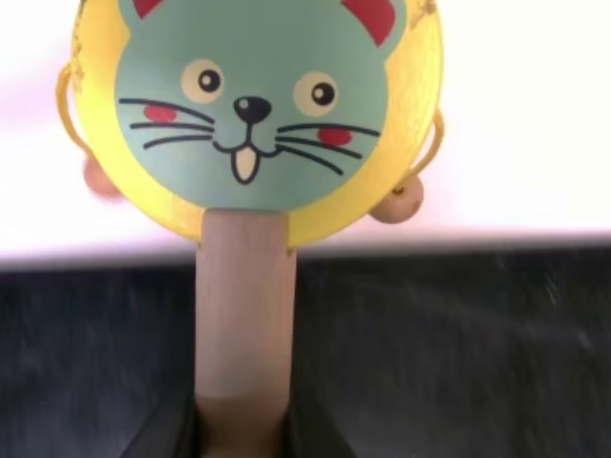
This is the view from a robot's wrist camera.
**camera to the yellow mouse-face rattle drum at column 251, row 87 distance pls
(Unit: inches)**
Depth: 2.9in.

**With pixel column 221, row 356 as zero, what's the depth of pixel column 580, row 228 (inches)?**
by 2.2in

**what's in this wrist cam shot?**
A toy rattle drum with a cartoon animal face, a wooden handle and beads on cords at its sides, seen against a bright white area and a dark surface.

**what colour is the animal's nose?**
Black

